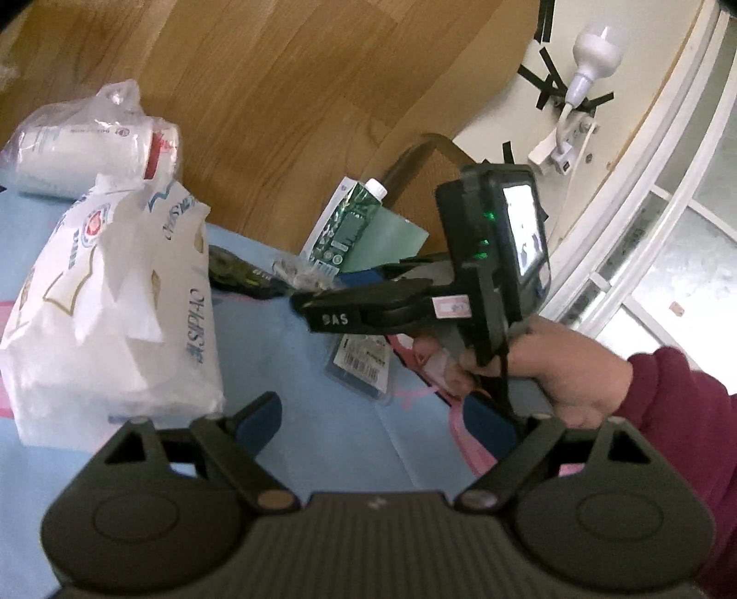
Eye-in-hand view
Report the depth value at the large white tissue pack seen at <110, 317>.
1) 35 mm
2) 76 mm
2
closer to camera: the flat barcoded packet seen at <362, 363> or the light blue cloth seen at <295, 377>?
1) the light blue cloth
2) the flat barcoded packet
1
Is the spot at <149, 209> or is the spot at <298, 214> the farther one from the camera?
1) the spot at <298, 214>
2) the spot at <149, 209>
1
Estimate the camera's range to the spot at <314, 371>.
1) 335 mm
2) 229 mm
2
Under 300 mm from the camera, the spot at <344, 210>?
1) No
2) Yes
1
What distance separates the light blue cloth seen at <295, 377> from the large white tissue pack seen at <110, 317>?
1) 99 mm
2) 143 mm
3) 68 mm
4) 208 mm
2
